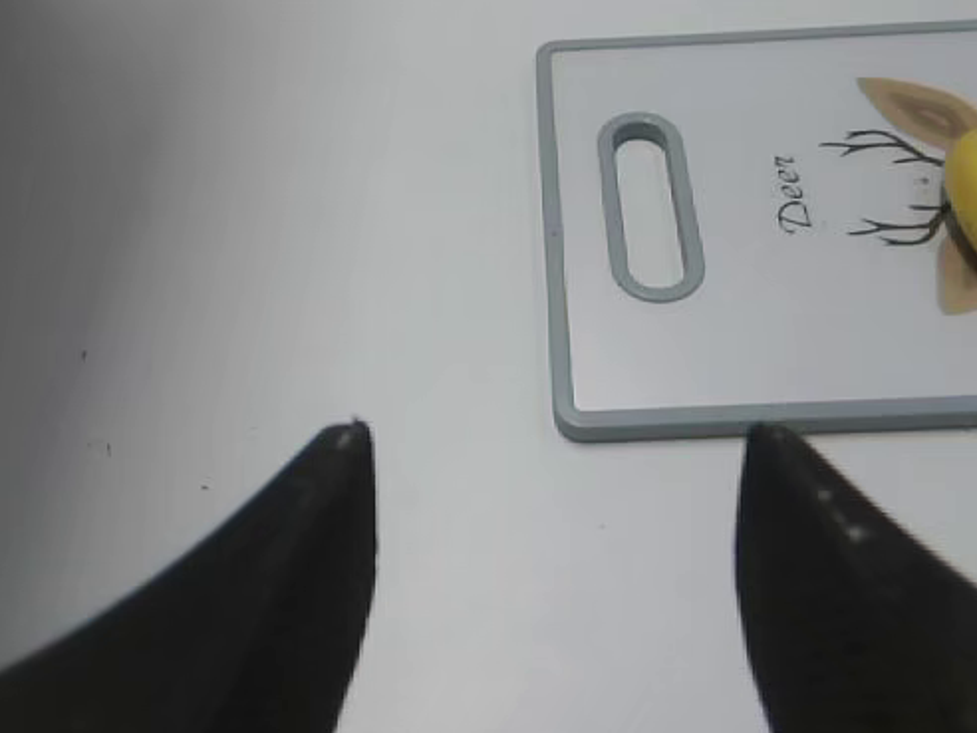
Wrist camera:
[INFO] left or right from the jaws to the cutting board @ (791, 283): Right.
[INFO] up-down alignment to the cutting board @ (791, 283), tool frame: 9.0 centimeters down.
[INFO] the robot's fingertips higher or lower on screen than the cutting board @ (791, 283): Lower.
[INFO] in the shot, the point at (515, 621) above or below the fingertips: Below.
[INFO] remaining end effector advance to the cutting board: 27.9 centimeters.
